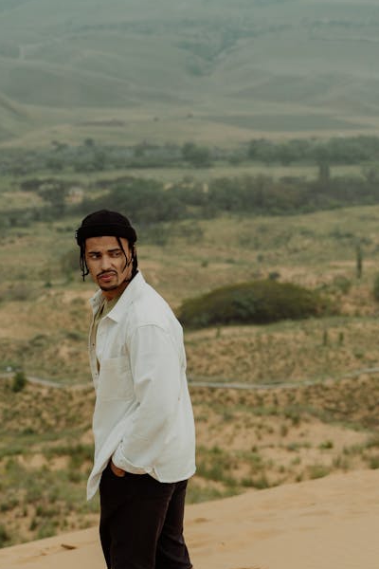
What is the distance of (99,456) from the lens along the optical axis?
166 inches

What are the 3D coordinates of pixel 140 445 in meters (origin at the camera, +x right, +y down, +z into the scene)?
(-0.20, 0.65, 4.09)

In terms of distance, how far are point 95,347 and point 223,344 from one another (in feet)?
72.0

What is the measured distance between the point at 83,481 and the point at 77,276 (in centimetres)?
2685

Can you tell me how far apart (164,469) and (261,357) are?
2122 centimetres

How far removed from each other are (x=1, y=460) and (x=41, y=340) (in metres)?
14.3

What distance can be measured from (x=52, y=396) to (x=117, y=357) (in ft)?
60.4

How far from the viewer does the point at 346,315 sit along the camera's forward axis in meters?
30.5

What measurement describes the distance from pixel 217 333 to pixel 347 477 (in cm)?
1638

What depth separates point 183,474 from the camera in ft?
13.9

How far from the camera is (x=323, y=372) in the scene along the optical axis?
23173mm

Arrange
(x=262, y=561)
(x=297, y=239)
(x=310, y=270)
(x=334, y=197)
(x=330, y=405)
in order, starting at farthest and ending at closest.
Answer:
(x=334, y=197) > (x=297, y=239) > (x=310, y=270) > (x=330, y=405) > (x=262, y=561)

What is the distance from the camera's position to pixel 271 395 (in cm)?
2157

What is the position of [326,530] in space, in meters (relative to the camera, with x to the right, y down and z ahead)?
(1.08, 1.94, 8.04)

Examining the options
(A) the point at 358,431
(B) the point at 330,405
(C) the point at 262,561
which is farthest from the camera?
(B) the point at 330,405

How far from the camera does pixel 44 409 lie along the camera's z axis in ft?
71.8

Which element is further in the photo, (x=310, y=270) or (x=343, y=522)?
(x=310, y=270)

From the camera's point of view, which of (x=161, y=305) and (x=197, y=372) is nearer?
(x=161, y=305)

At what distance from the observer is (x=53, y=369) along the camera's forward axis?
25.8 metres

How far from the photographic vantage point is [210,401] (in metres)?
21.4

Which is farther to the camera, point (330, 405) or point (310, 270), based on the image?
point (310, 270)

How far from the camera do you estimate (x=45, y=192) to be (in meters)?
66.6

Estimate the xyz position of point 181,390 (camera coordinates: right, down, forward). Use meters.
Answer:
(-0.04, 0.45, 4.28)
